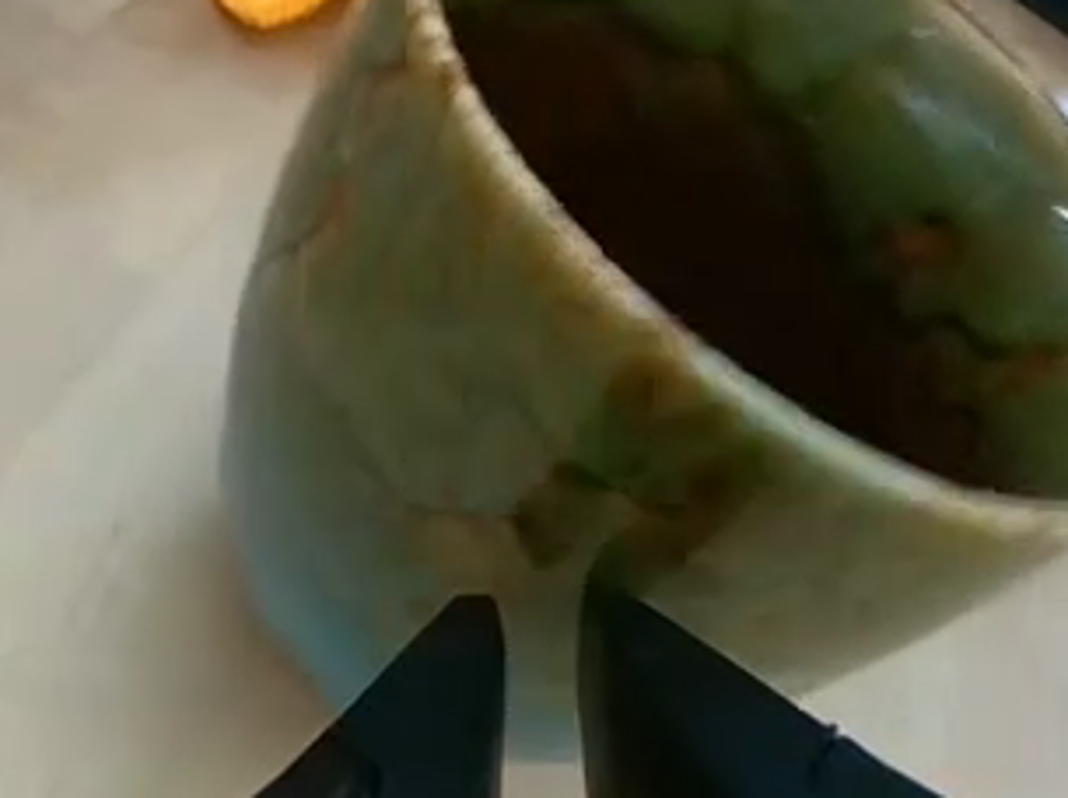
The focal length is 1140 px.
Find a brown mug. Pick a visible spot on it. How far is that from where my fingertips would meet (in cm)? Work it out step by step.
Where the fingertips would meet: pixel (521, 654), depth ≈ 11.0 cm
Brown mug: pixel (691, 141), depth ≈ 16.3 cm
Ahead = object depth - fingertip depth = 16.3 - 11.0 = 5.3 cm
Right of the fingertips ≈ 3.0 cm
Down from the fingertips ≈ -6.4 cm
Straight-line distance = sqrt(ahead^2 + right^2 + down^2) = sqrt(5.3^2 + 3.0^2 + (-6.4)^2) = 8.8 cm
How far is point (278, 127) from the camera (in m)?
0.254
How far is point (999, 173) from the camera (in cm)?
14.6
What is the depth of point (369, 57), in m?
0.105
